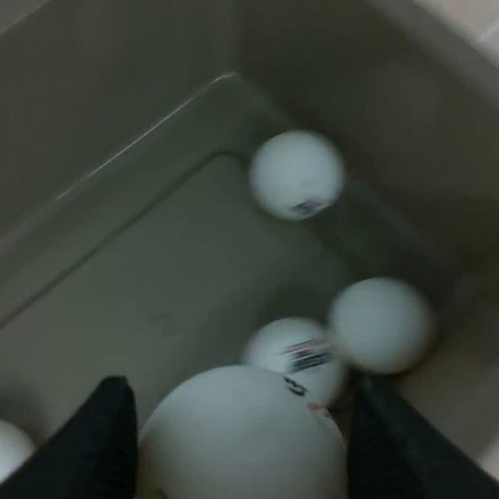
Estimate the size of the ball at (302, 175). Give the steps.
Physical span ≈ 4.1 cm
Edge pixels: (250, 175), (344, 175)
Span in pixels = 344 - 250 = 94 px
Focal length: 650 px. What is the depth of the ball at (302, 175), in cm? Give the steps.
Distance from the camera = focal length * physical span / span in pixels = 650 * 4.1 / 94 = 28.4 cm
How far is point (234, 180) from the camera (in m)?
0.315
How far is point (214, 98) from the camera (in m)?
0.332
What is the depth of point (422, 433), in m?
0.095
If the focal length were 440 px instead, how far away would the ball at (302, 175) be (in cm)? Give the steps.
Distance from the camera = focal length * physical span / span in pixels = 440 * 4.1 / 94 = 19.2 cm
